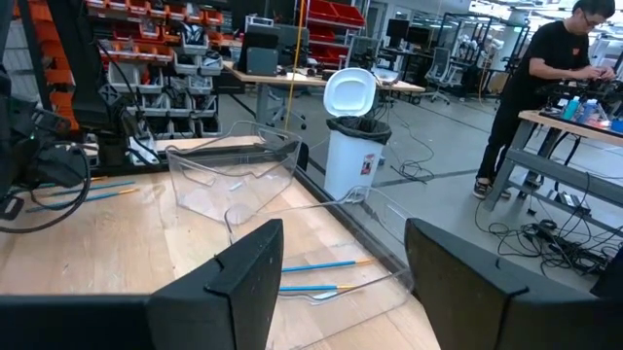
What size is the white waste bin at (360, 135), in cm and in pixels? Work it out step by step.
Physical size ≈ 51.0 cm
Opposite edges: (356, 186), (359, 118)
Apparent size = √((359 − 356)² + (186 − 118)²) = 68 px
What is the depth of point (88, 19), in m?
0.496
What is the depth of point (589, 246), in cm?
220.6
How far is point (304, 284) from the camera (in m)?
0.453
